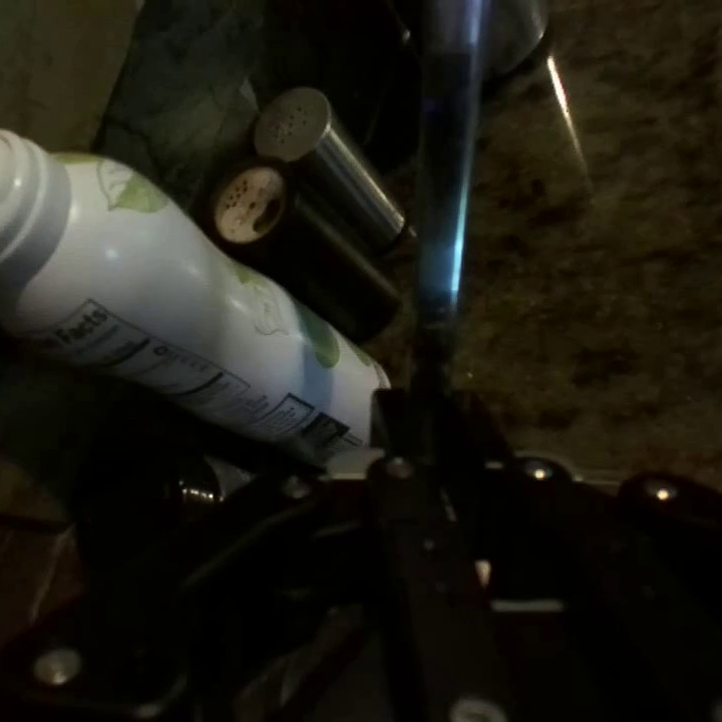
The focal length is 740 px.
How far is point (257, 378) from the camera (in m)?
0.224
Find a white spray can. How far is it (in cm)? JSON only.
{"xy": [106, 282], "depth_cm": 16.8}
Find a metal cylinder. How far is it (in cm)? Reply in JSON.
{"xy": [303, 136], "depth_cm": 26.6}
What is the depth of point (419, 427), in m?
0.149
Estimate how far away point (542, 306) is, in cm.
29.0
